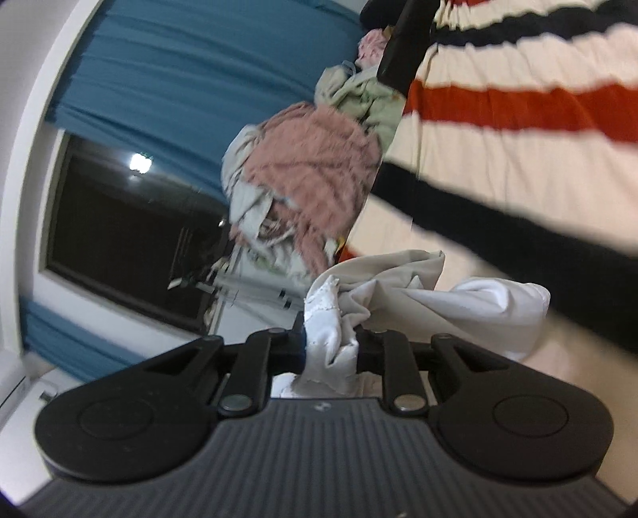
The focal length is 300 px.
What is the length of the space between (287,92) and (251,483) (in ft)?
5.84

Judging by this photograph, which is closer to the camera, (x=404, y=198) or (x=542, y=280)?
(x=542, y=280)

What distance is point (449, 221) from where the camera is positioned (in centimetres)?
41.2

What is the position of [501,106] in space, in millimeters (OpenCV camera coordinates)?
(262, -210, 348)

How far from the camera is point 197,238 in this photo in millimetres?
1799

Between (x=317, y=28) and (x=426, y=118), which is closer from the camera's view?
(x=426, y=118)

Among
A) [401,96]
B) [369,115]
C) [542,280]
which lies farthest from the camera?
[369,115]

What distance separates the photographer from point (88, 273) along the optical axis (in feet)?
5.32

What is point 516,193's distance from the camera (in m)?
0.30

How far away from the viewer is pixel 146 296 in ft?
5.81

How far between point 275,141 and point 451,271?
979mm

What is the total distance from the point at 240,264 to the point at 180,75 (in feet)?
3.91

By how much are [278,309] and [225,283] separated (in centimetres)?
40.2

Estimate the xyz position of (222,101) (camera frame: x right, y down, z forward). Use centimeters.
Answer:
(-57.9, -83.1, 146.4)

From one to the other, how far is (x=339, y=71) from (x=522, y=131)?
1339 millimetres

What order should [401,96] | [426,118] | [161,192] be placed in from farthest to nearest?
[161,192]
[401,96]
[426,118]

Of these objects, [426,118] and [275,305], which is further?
[275,305]

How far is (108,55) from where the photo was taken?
1177 millimetres

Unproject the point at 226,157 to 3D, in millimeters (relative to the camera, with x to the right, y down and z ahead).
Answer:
(-469, -433, 1325)

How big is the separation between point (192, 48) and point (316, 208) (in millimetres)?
1273

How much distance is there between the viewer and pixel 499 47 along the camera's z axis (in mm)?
362

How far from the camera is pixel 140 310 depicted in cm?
176.7

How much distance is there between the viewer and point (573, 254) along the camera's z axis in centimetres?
20.9
